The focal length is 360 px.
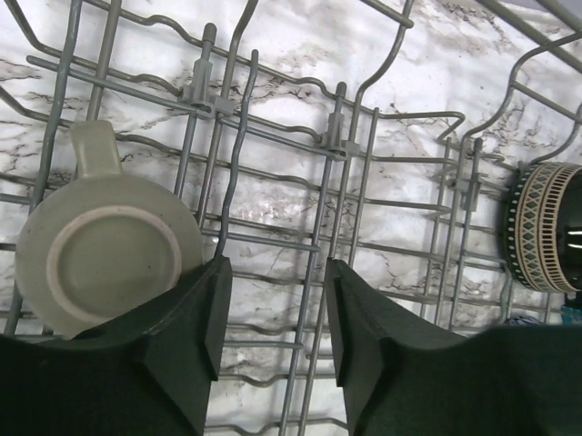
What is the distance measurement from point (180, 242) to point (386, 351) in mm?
87

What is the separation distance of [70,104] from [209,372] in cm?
14.1

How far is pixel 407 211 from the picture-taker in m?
0.26

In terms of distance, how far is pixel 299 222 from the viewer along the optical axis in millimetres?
221

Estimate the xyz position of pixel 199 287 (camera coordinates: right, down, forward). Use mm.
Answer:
(-29, 20, 108)

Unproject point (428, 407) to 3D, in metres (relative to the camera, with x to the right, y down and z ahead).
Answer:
(0.019, 0.026, 0.050)

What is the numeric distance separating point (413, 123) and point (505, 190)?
103 millimetres

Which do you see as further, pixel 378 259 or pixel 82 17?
pixel 378 259

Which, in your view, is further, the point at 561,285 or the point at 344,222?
the point at 561,285

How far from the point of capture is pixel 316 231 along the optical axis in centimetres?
21.8

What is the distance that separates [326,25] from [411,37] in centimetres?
7.1

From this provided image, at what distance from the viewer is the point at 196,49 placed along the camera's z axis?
19.1cm

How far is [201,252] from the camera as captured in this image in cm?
13.6

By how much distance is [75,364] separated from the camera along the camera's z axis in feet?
0.15

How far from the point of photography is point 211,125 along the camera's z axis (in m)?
0.19

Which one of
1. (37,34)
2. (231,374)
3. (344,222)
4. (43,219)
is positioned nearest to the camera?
(43,219)

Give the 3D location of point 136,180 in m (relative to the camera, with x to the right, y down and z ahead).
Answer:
(-0.056, -0.015, 0.125)

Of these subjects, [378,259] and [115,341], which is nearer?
[115,341]

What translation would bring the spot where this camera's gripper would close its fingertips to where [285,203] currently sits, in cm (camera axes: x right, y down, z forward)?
(0.2, -3.0, 6.7)

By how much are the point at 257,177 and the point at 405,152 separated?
0.11 meters

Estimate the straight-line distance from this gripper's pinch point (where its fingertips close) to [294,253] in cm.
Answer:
7.1

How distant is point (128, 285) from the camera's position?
0.12 metres

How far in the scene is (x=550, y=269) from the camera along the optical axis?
267mm

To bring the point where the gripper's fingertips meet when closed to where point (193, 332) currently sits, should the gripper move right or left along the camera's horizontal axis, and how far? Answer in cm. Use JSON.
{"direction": "left", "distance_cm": 2.0}

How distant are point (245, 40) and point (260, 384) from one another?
202mm

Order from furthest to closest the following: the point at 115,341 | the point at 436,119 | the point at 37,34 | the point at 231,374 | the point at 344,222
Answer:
the point at 436,119
the point at 344,222
the point at 231,374
the point at 37,34
the point at 115,341

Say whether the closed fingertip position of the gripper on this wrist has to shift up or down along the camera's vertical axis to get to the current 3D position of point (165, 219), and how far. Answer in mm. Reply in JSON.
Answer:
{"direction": "up", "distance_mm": 20}
